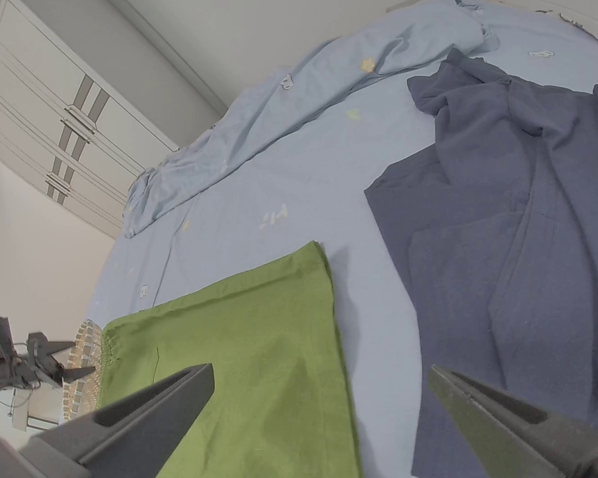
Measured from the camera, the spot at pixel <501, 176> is 6.3 in away.
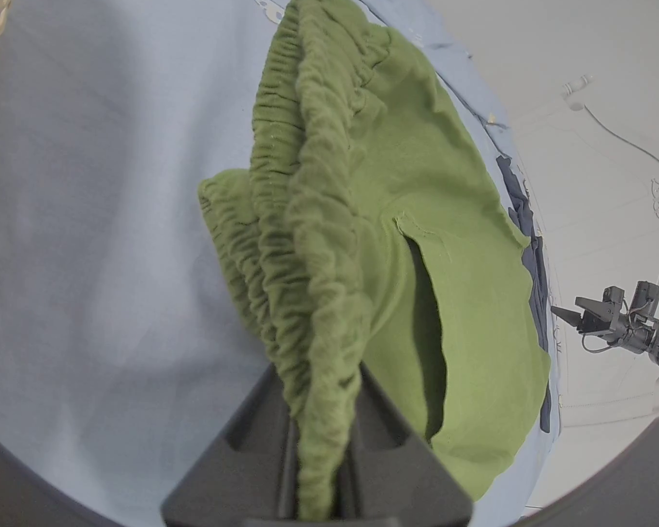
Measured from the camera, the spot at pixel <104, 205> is 2.3 in away.
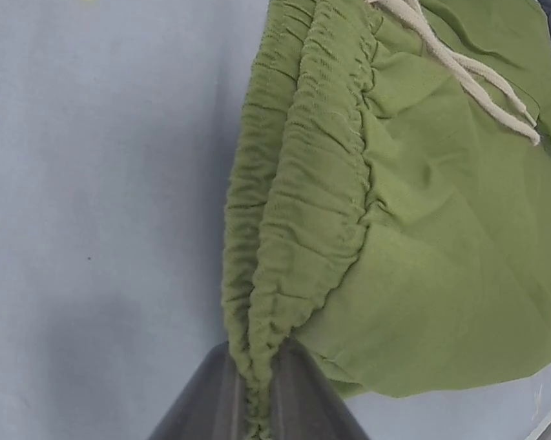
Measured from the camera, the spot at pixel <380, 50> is 4.8 in away.
